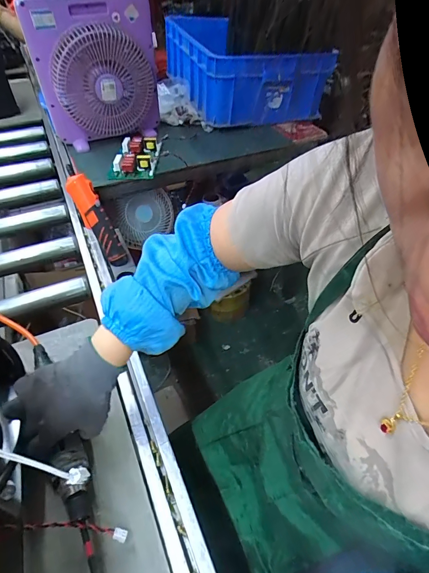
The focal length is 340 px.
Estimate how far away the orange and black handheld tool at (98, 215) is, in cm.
68.8
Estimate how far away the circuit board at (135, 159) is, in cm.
92.1
